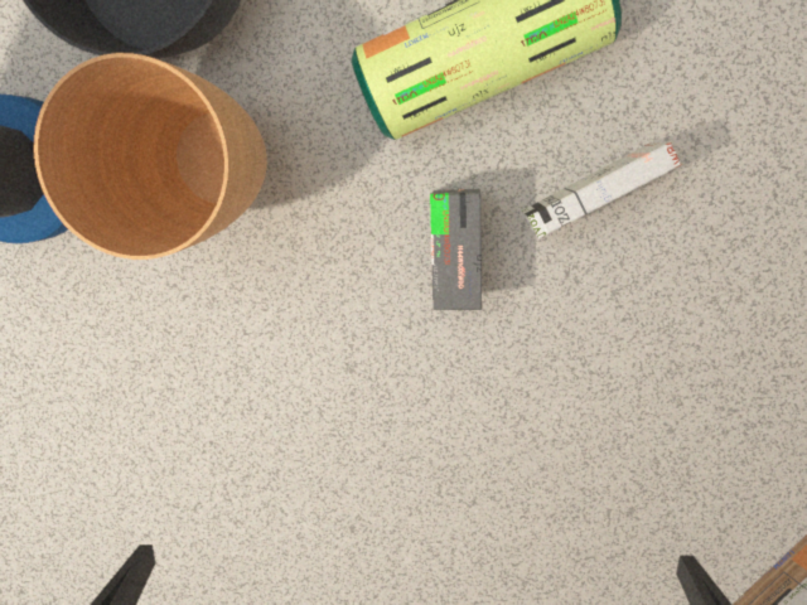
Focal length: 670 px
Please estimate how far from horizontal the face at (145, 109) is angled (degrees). approximately 79 deg
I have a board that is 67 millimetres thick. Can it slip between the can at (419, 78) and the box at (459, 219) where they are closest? no
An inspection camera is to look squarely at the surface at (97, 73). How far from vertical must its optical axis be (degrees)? approximately 89 deg
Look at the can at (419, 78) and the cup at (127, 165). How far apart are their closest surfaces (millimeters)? approximately 59 millimetres
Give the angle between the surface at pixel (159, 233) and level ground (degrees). approximately 84 deg
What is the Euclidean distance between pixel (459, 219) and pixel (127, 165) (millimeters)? approximately 187 millimetres
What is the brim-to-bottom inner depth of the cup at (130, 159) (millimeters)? approximately 110 millimetres
